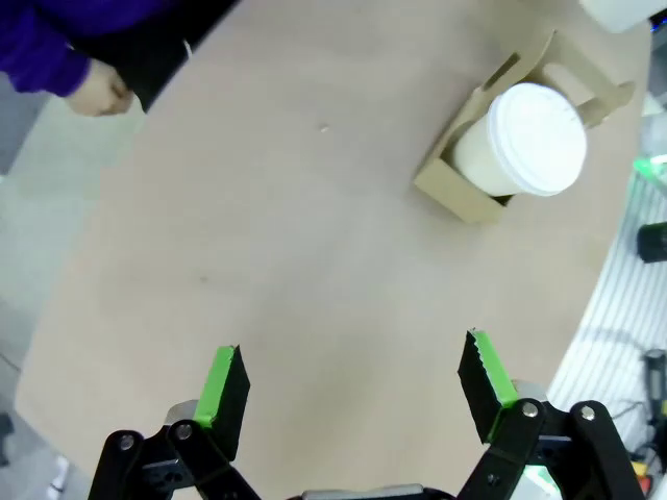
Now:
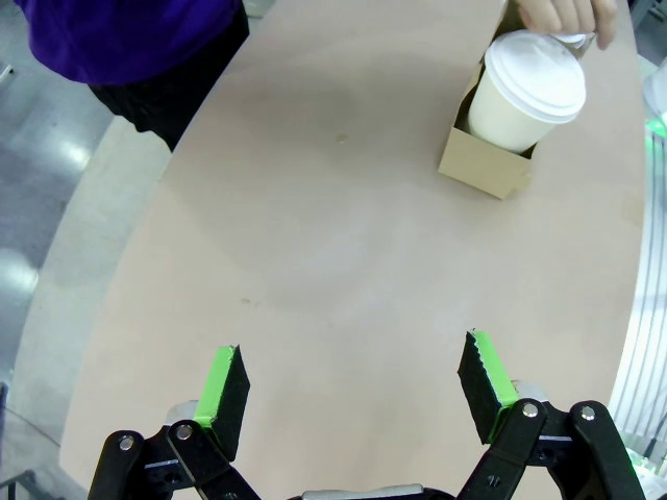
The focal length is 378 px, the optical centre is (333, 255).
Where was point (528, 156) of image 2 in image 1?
[503, 203]
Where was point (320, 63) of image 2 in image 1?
[319, 42]
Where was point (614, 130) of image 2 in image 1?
[599, 173]
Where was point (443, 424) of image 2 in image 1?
[373, 421]
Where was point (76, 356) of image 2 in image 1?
[34, 274]
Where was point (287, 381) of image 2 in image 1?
hidden
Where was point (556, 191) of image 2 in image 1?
[525, 224]
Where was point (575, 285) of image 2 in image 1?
[520, 319]
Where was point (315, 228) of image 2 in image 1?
[283, 221]
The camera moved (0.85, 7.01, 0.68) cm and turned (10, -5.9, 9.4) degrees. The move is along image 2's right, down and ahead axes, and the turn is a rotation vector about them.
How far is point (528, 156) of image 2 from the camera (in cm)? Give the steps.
Match in image 1: (503, 203)
Lens distortion: too large to triangulate
Depth by eye ≈ 32.4 cm
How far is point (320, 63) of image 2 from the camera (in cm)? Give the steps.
Match in image 1: (319, 42)
Lens distortion: too large to triangulate
Depth by eye ≈ 46.8 cm
